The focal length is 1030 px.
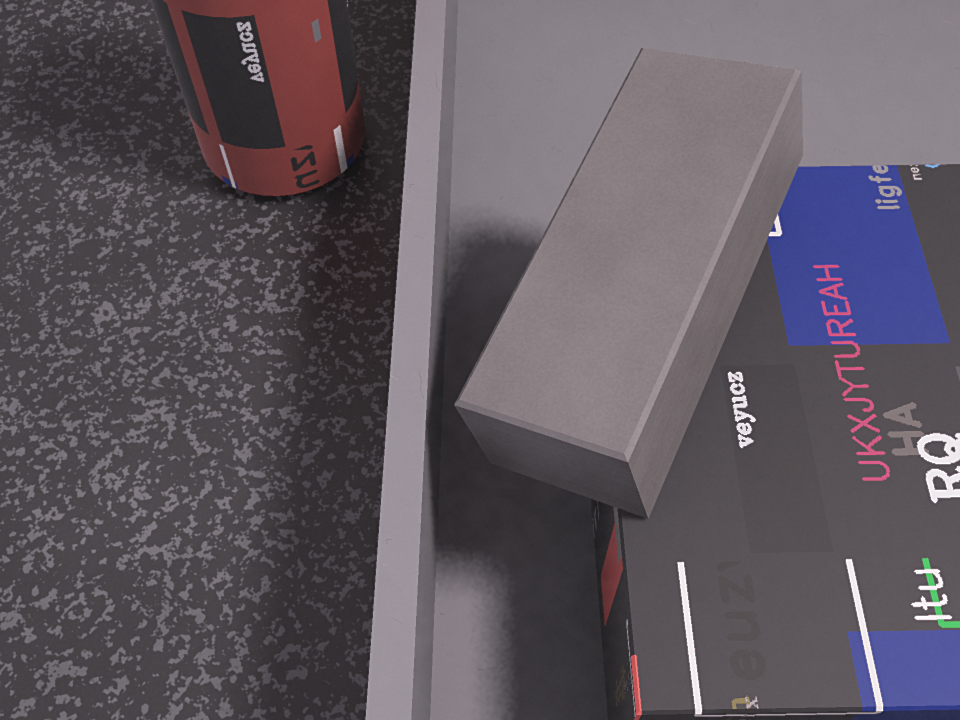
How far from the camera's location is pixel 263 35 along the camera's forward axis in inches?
13.02

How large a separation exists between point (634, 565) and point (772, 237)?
0.376 ft

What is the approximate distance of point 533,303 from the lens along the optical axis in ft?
0.856

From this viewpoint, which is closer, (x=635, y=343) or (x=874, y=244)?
(x=635, y=343)

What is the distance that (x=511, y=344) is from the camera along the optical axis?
10.10 inches

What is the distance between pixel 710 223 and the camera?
25.9 cm

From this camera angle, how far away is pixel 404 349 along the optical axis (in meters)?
0.276

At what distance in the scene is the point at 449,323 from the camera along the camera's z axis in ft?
1.202

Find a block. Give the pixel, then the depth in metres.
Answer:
(638, 278), 0.256 metres

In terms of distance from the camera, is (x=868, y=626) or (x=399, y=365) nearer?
(x=868, y=626)

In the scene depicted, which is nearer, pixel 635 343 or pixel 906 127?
pixel 635 343

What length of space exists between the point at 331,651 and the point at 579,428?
120mm

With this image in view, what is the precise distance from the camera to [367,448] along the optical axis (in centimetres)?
34.4

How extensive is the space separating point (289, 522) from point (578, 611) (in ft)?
0.313

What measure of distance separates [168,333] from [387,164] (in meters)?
0.109

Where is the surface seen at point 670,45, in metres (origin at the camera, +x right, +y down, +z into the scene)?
(0.081, -0.134, 0.441)

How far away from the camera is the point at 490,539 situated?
1.061 ft

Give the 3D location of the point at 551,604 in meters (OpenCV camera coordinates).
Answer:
(0.022, 0.074, 0.312)
